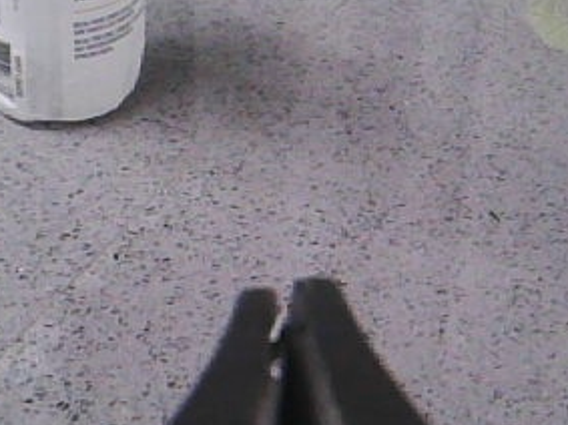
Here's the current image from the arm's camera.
Input: Give me the depth of pixel 382,407.
A) 26 mm B) 87 mm C) 158 mm D) 47 mm
Output: B) 87 mm
Input: Which of these two is further from the camera: pixel 61,41, pixel 284,401?
A) pixel 61,41 B) pixel 284,401
Output: A) pixel 61,41
Input: Estimate the camera's range to pixel 496,299.
A) 722 mm B) 192 mm C) 372 mm
Output: C) 372 mm
Input: Need depth of pixel 566,257 from the camera.
A) 393 mm B) 211 mm C) 113 mm D) 61 mm
Output: A) 393 mm
Input: Could you work out the distance between pixel 398,147 and pixel 61,41?
A) 240 mm B) 378 mm C) 152 mm D) 595 mm
Output: C) 152 mm
Input: Any idea how far pixel 117,39 is from pixel 496,299?
A) 317 mm B) 180 mm
Output: B) 180 mm
Input: What distance is pixel 398,147 from the camera at?
A) 169 mm B) 271 mm C) 434 mm
Output: C) 434 mm
Input: Estimate how far pixel 566,257 lies from pixel 284,401 in the physical scene.
A) 105 mm B) 184 mm C) 564 mm D) 322 mm
Output: D) 322 mm
